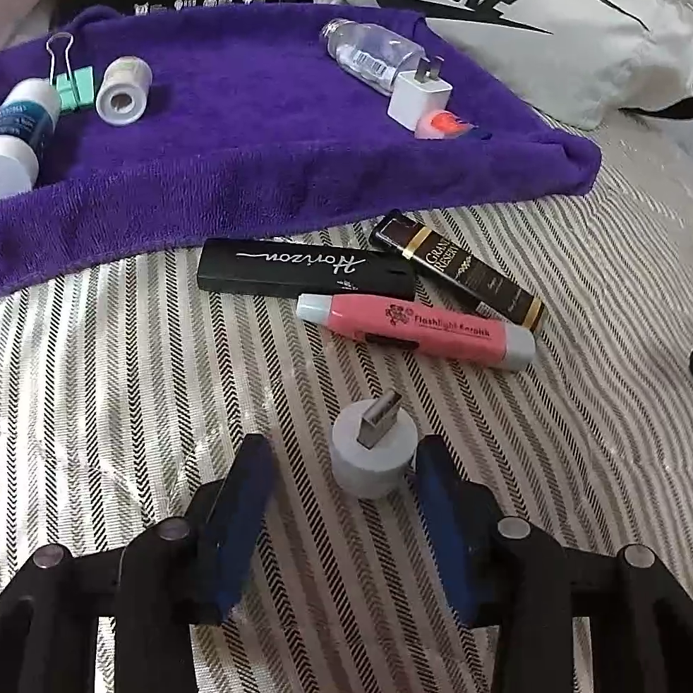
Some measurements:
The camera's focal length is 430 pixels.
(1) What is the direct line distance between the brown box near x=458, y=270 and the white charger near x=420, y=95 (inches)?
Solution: Roughly 4.5 inches in a straight line.
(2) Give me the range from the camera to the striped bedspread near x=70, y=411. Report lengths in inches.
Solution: Estimated at 4.7 inches.
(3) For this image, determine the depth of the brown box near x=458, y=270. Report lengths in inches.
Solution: Somewhere near 6.6 inches.
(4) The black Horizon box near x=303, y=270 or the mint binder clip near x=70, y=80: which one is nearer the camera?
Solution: The black Horizon box is the nearer one.
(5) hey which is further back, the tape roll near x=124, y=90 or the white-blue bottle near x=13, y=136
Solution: I think the tape roll.
